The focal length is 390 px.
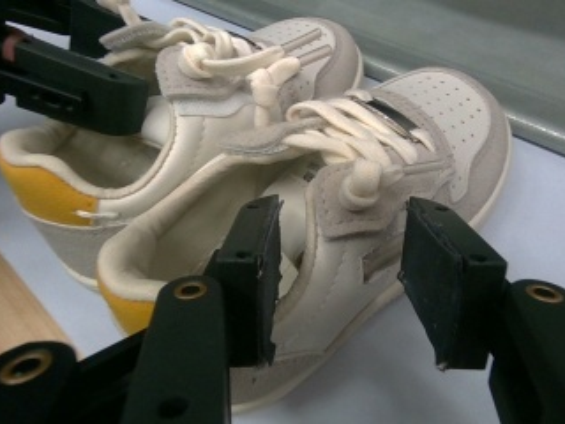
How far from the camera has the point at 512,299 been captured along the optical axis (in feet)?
0.203

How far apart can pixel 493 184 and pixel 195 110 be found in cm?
10.7

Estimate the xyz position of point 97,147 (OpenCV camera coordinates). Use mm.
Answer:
(-67, -23, 143)

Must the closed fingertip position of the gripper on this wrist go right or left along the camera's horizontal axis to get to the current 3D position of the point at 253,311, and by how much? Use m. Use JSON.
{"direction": "left", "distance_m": 0.021}

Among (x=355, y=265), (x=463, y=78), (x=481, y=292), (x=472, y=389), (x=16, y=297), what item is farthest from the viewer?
(x=16, y=297)

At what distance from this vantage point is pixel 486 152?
133 mm

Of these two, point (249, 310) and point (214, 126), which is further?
point (214, 126)

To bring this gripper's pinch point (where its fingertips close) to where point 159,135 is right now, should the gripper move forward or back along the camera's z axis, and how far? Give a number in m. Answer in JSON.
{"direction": "forward", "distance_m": 0.025}

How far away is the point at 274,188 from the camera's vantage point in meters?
0.114

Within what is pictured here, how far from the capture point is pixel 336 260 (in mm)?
86

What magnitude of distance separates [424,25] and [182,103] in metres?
0.163

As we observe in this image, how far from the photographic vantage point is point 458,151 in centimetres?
12.6

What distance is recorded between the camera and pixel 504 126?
5.67 inches

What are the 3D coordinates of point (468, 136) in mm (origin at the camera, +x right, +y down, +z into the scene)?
(67, -27, 133)

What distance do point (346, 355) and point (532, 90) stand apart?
0.153 m

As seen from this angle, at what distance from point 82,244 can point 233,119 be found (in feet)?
0.226

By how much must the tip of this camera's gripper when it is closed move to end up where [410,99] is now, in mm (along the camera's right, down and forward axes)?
(32, -48, 28)

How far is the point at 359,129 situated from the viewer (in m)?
0.100

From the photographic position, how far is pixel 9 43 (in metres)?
0.125

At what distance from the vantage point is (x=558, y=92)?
0.174 metres

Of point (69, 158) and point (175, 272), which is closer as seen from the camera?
point (175, 272)

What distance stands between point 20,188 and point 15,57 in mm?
42

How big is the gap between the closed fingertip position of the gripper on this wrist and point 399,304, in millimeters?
49

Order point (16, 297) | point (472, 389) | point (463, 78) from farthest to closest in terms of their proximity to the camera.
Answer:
point (16, 297) > point (463, 78) > point (472, 389)

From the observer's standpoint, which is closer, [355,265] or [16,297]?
[355,265]

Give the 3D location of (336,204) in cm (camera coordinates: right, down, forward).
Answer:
(1.2, -0.2, 8.6)

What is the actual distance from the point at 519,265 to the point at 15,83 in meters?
0.188
